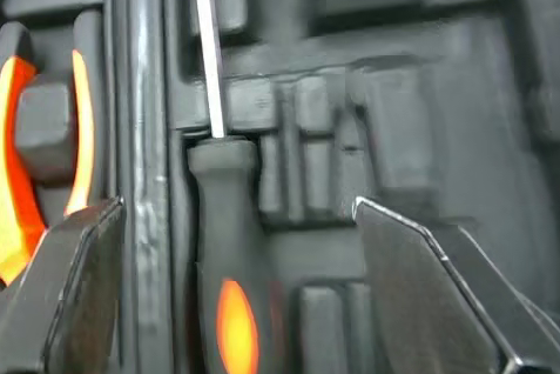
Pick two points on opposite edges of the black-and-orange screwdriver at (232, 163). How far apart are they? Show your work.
Real size: about 1.9 cm
Opposite edges: (190, 167), (256, 162)
Apparent size = sqrt((256 - 190)^2 + (167 - 162)^2) = 66 px
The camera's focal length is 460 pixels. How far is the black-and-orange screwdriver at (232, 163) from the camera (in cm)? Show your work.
Distance = focal length * real size / apparent size = 460 * 1.9 / 66 = 13.2 cm
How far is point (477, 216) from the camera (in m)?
0.130
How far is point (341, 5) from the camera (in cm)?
13.9
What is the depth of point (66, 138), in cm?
14.5
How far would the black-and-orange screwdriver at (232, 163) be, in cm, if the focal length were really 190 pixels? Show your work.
Distance = focal length * real size / apparent size = 190 * 1.9 / 66 = 5.5 cm
